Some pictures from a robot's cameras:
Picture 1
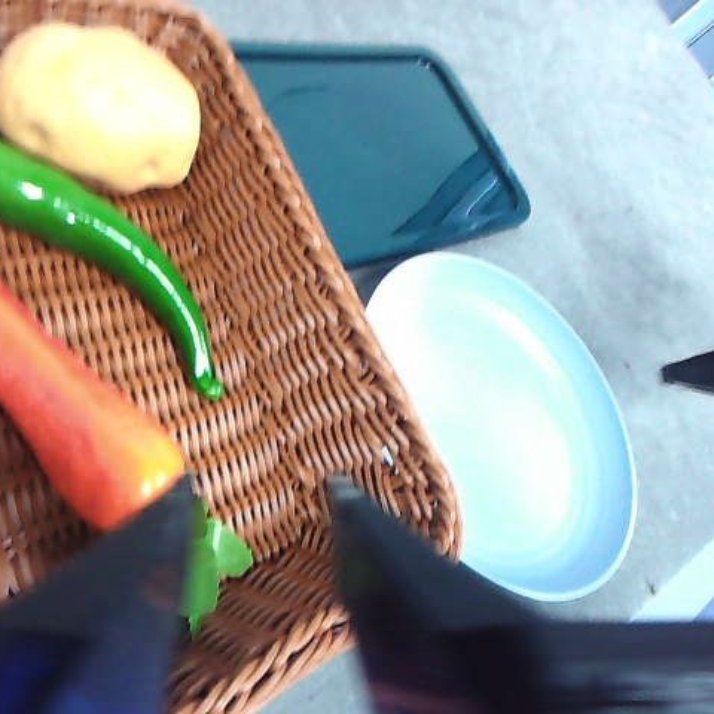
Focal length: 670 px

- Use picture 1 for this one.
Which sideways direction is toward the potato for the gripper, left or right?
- Left.
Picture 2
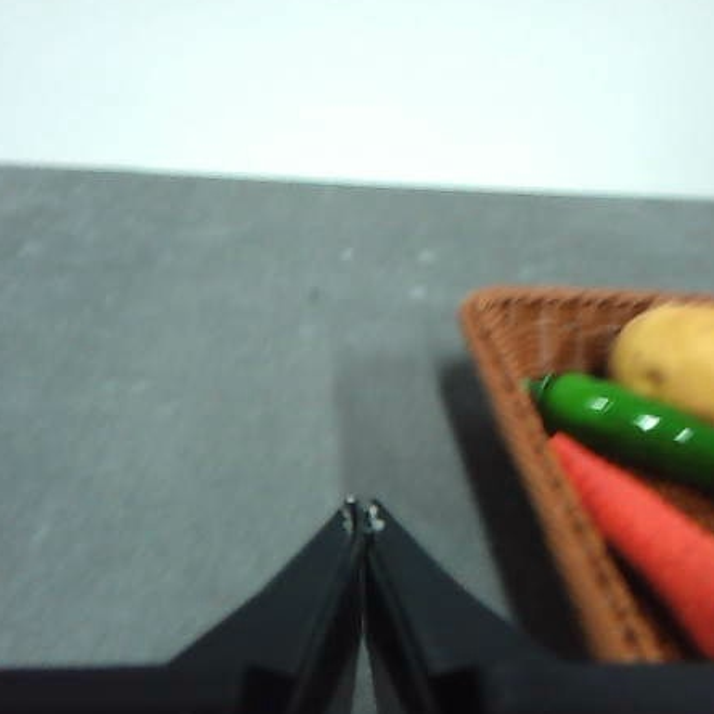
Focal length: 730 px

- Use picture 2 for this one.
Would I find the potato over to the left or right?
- Right.
